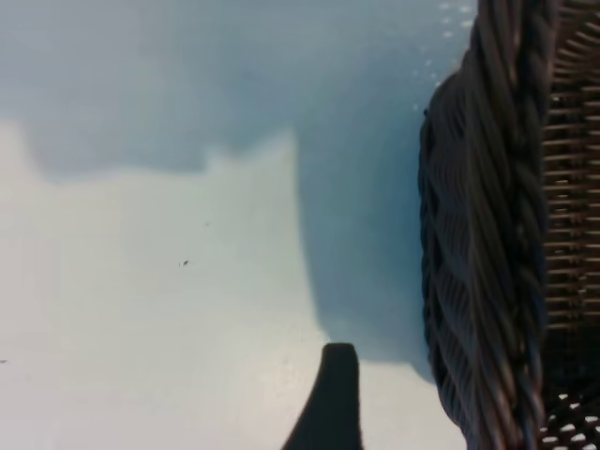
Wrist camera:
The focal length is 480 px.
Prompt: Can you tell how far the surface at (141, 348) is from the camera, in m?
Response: Approximately 0.209m.

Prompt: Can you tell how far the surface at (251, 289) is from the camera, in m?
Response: Approximately 0.214m.

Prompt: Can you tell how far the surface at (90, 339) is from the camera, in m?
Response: Approximately 0.204m.

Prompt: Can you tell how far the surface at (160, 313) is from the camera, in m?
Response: Approximately 0.208m.

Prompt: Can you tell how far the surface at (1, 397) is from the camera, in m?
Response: Approximately 0.202m.

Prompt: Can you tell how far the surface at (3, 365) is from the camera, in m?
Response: Approximately 0.200m.

